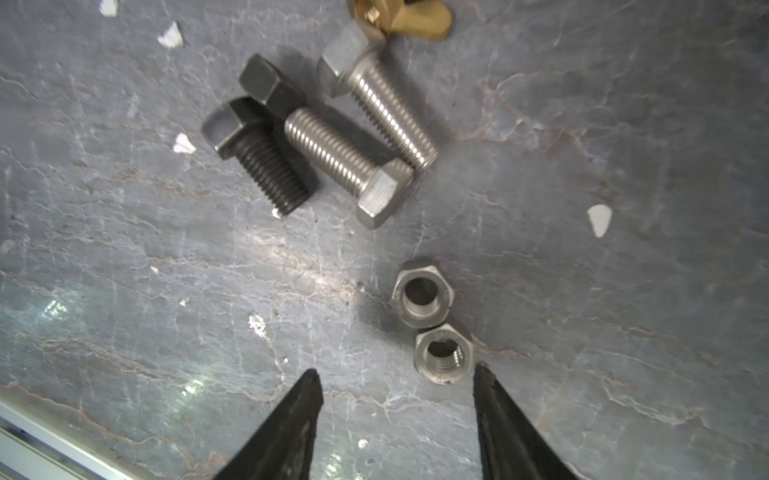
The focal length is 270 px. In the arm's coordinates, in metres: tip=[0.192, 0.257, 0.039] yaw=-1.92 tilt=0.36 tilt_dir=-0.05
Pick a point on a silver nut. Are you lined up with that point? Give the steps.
Silver nut: at (443, 359)
Going straight down, the gripper lands at: (407, 341)
Error right in the image ≈ 0.017 m
Error up in the image ≈ -0.005 m
Image right, in the arm's axes = (cos(yaw), sin(yaw)) = (cos(-1.92), sin(-1.92)) = (-0.342, -0.940)
Image up, in the arm's axes = (-sin(yaw), cos(yaw)) = (0.940, -0.342)
Move = error right × image right + error up × image up = 0.017 × (-0.342, -0.940) + (-0.005) × (0.940, -0.342) = (-0.011, -0.014) m
New position = tip + move = (0.192, 0.257) + (-0.011, -0.014) = (0.181, 0.243) m
Length of the move = √((-0.011)² + (-0.014)²) = 0.018 m
Lined up (within 0.02 m)? 0.018 < 0.02, so yes
